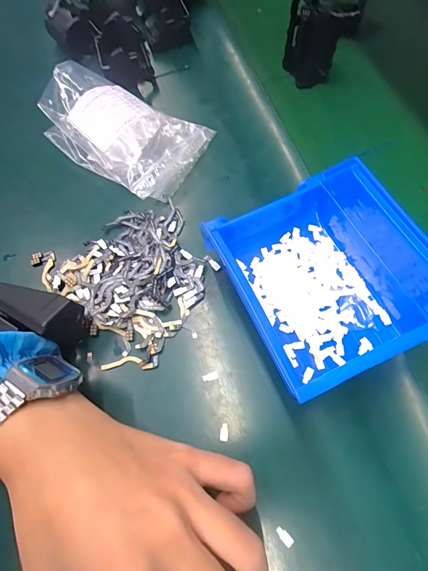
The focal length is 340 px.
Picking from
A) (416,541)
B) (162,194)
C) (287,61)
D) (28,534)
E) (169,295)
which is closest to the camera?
(28,534)

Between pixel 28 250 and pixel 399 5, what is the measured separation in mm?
526

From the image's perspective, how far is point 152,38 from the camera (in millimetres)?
423

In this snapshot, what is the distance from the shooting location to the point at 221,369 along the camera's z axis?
241 millimetres

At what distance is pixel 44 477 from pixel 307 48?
454mm

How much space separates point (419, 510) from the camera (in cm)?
19.3

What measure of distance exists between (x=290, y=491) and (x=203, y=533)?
7.1 cm

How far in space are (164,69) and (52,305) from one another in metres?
0.337

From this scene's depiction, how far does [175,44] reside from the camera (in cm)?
42.4

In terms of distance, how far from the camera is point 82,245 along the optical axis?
0.300 metres

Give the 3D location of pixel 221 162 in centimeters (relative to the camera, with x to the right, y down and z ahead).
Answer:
(0.7, -11.8, 32.7)

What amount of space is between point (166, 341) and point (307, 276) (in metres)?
0.118

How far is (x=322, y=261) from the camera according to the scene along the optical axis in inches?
10.32

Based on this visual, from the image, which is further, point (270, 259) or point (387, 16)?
point (387, 16)

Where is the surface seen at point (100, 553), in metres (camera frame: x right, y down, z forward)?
(-0.047, 0.111, 0.141)

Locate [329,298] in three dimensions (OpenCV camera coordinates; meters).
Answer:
(0.085, 0.010, 0.250)

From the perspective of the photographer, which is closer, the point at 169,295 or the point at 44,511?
the point at 44,511

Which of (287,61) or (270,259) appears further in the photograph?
(287,61)

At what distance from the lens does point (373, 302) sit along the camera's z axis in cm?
24.3

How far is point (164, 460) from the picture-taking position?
0.181 metres

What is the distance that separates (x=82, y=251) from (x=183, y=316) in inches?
4.40

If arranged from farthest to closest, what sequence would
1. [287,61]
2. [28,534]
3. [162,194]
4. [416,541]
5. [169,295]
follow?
[287,61], [162,194], [169,295], [416,541], [28,534]

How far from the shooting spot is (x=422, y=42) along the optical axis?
0.408m
